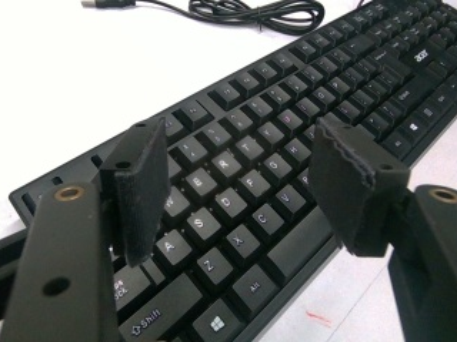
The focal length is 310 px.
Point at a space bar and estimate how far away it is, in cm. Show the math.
Location: (299, 245)
Opposite edges: (287, 234), (309, 256)
Apparent size = √((309 - 287)² + (256 - 234)²) = 31 px
True size ≈ 1.5 cm
Depth = focal length · true size / apparent size = 310 · 1.5 / 31 = 15.0 cm
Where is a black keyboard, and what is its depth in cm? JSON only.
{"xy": [387, 71], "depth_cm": 24.5}
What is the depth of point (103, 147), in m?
0.174
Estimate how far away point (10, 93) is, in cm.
20.4
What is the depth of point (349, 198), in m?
0.088
